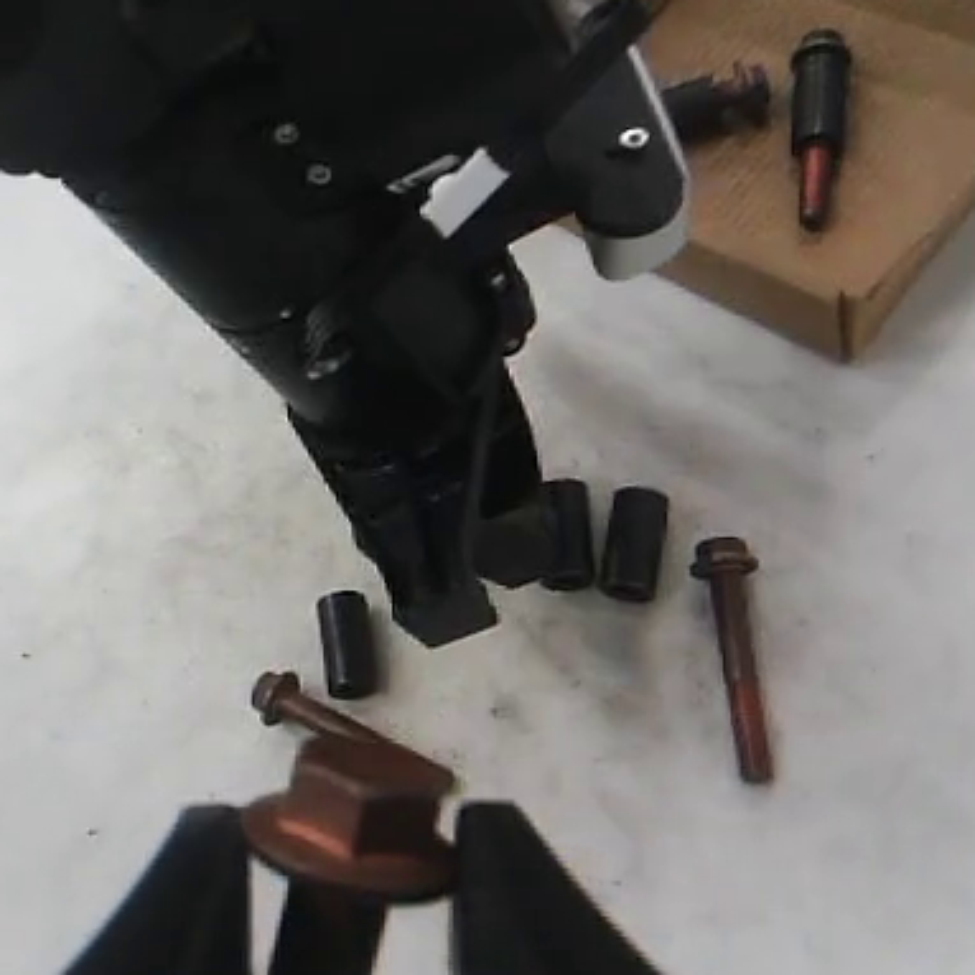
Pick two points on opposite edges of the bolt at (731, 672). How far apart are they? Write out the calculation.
Actual size ≈ 7.2 cm
Edge pixels: (722, 537), (739, 771)
Size in pixels = √((739 - 722)² + (771 - 537)²) = 235 px
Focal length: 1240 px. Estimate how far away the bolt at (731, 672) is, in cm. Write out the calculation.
Depth = focal length × actual size / size in pixels = 1240 × 7.2 / 235 = 38.0 cm
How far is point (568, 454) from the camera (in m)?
0.437
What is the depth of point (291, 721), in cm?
43.2
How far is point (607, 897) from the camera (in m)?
0.376
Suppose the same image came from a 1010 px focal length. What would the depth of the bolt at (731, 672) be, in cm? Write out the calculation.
Depth = focal length × actual size / size in pixels = 1010 × 7.2 / 235 = 30.9 cm
